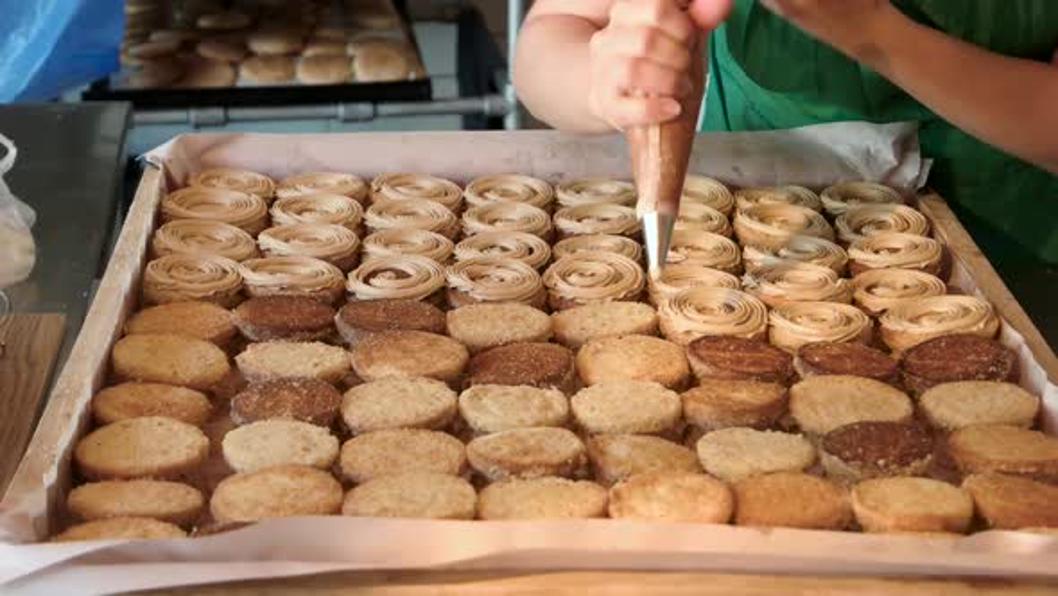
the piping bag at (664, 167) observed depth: 1.20 m
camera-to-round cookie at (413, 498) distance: 1.16 m
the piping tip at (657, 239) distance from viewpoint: 1.24 m
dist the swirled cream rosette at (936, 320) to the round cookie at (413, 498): 0.38 m
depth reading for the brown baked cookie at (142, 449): 1.21 m
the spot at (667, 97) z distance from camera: 1.19 m
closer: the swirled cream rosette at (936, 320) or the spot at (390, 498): the spot at (390, 498)
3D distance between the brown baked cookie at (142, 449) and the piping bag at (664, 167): 0.32 m
